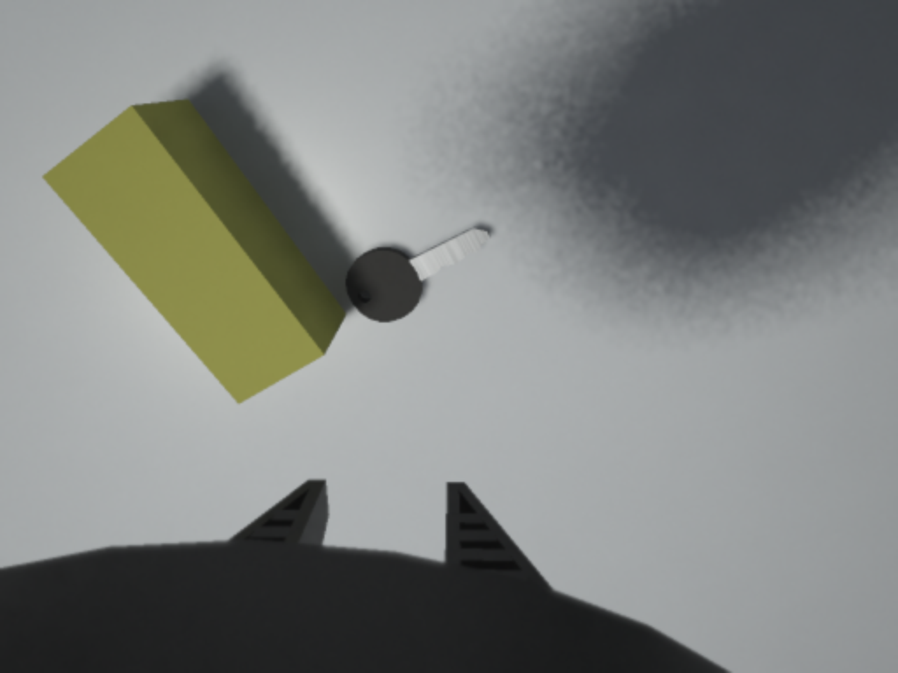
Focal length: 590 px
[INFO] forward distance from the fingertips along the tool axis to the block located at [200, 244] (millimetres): 69
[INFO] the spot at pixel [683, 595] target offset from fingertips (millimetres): 99 to the right, 122 down, 91 forward
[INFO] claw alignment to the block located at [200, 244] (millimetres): 53 to the left, 23 up
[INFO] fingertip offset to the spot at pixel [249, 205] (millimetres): 46 to the left, 28 up, 88 forward
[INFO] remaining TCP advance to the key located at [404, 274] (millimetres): 92
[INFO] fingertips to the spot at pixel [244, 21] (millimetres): 130
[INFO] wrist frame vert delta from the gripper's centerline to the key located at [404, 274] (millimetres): 7 up
